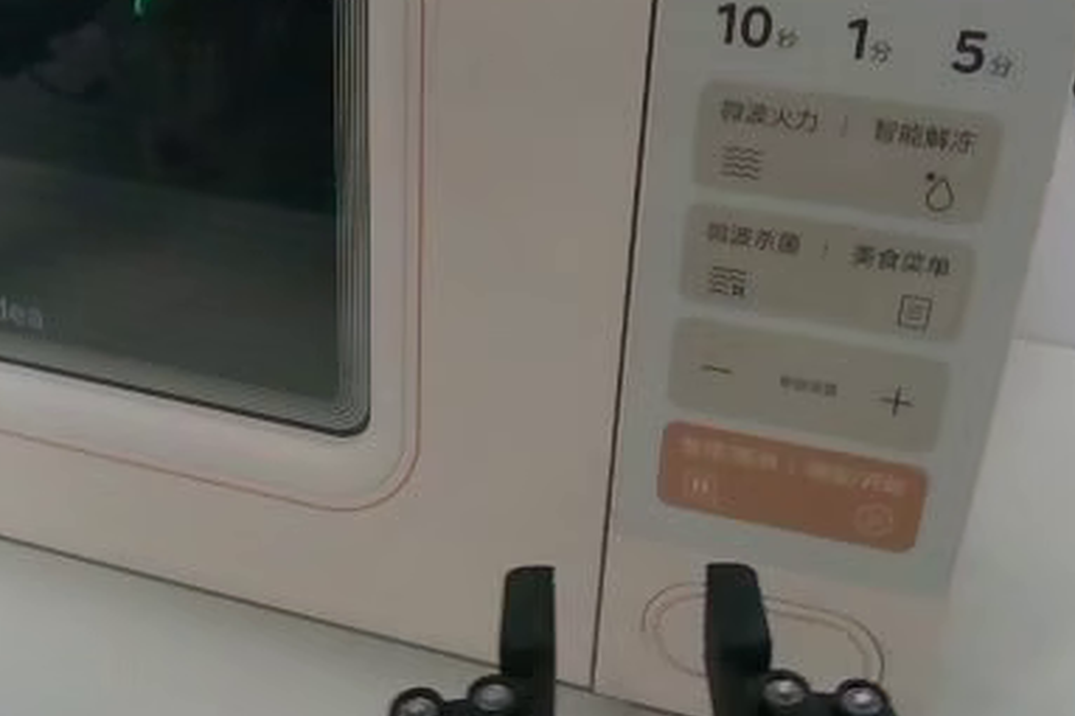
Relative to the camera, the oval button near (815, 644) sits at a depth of 26 cm.
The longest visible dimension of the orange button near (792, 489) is 6 cm.
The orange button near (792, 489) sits 25 cm from the camera.
